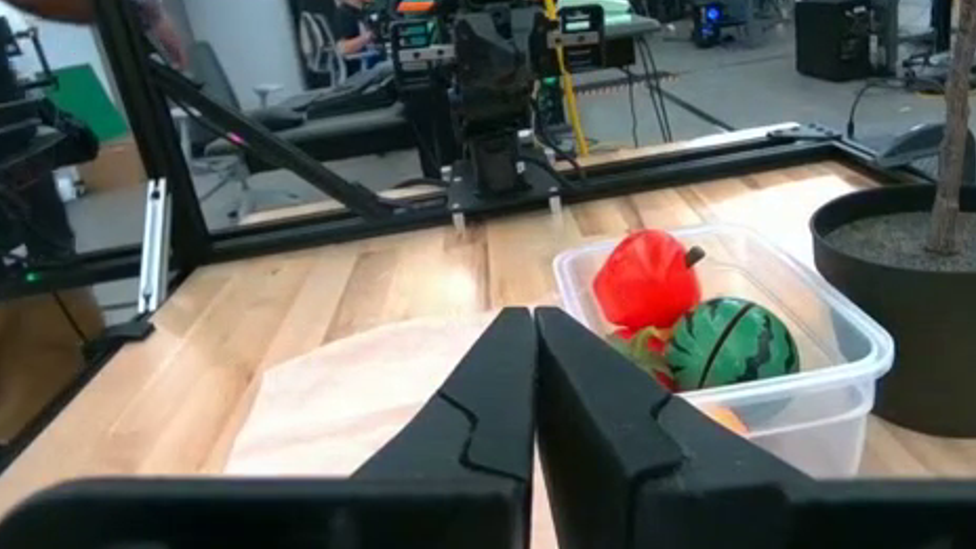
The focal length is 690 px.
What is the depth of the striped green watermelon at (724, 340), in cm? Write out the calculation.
Actual size ≈ 5.7 cm
Opposite edges: (666, 351), (786, 330)
Size in the image = √((786 - 666)² + (351 - 330)²) = 122 px
Depth = focal length · actual size / size in the image = 690 · 5.7 / 122 = 32.2 cm
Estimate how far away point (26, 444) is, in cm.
48.3
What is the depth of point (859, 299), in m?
0.331
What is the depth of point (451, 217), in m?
0.770
